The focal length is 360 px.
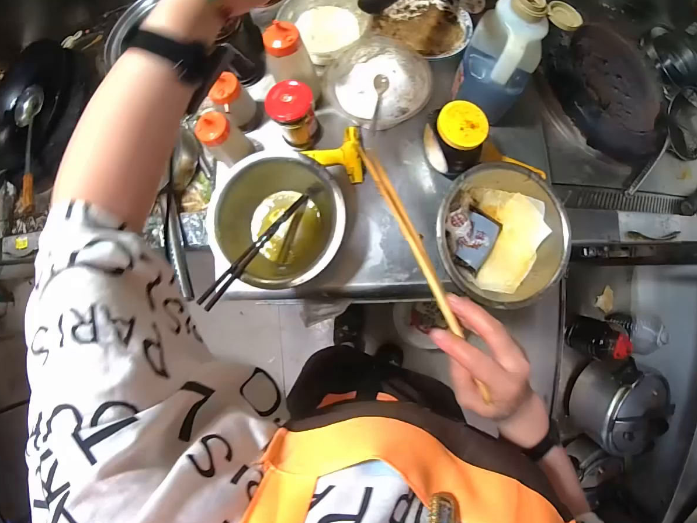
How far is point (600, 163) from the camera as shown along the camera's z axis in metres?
0.674

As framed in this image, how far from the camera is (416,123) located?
0.574m

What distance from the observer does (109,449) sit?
11.9cm

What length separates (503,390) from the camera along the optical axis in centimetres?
27.3

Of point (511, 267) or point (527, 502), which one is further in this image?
point (511, 267)

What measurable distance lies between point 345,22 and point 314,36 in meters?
0.068

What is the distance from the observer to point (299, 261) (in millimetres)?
566

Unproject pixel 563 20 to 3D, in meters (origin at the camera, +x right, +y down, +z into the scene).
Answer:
(0.286, -0.319, 0.333)

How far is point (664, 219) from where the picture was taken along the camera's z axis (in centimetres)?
61.3

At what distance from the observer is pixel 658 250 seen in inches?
31.47

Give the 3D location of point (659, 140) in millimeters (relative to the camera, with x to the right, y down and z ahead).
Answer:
(768, -296, 599)

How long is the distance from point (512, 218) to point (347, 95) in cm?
34.4

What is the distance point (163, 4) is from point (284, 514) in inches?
13.11

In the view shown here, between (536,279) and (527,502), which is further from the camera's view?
(536,279)

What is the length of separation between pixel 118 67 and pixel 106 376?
20.9 cm

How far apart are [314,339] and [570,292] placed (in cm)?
107.4

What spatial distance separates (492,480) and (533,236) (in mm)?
450

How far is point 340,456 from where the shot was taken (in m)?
0.190

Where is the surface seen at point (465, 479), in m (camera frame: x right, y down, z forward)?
(0.082, 0.152, 0.207)

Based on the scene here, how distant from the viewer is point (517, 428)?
1.016ft
